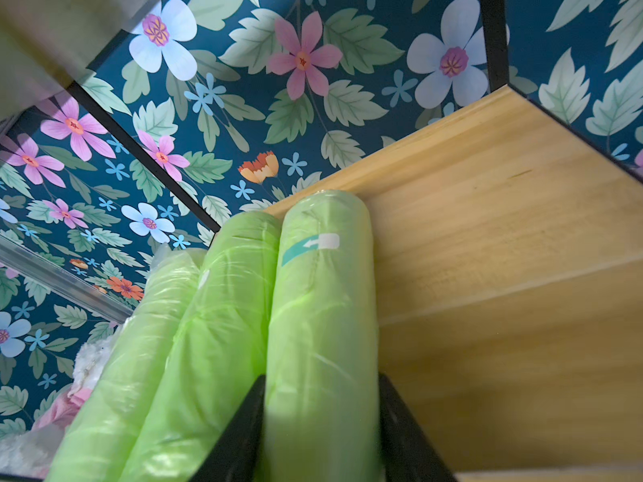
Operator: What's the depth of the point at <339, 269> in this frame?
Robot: Approximately 109 millimeters.
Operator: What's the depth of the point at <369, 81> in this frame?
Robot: Approximately 281 millimeters.
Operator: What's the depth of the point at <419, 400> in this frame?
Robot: Approximately 106 millimeters.
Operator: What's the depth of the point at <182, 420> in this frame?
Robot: Approximately 90 millimeters.
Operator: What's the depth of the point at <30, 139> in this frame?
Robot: Approximately 367 millimeters.
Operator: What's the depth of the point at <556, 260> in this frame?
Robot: Approximately 112 millimeters.
